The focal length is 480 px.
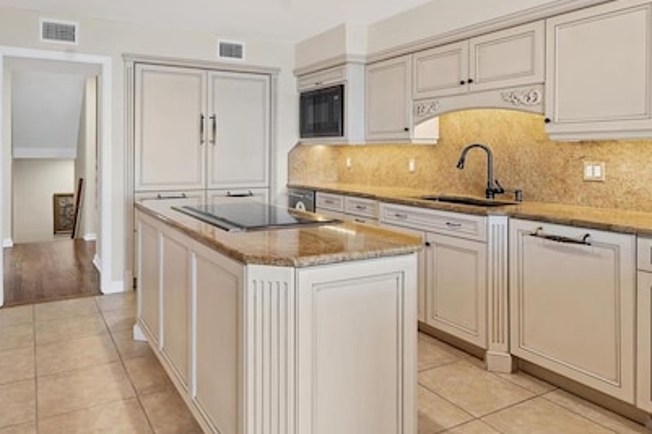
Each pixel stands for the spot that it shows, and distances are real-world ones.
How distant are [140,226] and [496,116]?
269 centimetres

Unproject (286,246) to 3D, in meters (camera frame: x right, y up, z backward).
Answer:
(-0.15, -0.10, -1.76)

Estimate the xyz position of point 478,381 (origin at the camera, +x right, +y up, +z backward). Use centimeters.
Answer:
(84, -92, -296)

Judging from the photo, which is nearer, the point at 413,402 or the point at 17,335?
the point at 413,402

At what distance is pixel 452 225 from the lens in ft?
10.6

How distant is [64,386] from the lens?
2566 millimetres

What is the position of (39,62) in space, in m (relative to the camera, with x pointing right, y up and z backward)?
(-2.51, 1.35, -3.77)

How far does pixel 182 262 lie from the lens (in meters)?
2.21

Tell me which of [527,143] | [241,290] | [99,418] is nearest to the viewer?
[241,290]

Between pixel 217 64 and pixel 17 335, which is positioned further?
pixel 217 64

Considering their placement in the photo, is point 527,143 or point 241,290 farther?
point 527,143

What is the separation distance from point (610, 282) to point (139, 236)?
265 cm

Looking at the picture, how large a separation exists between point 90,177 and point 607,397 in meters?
5.88

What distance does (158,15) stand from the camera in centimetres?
390

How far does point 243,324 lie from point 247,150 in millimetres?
3481

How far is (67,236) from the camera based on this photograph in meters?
7.96

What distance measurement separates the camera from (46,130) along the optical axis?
271 inches

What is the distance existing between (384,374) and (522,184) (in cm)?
225

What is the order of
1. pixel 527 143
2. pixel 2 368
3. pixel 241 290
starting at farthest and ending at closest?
pixel 527 143 > pixel 2 368 > pixel 241 290

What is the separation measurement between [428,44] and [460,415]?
8.54 ft

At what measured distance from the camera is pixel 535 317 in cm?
291

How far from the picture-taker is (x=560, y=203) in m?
3.33

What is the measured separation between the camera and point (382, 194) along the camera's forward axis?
3.92 m
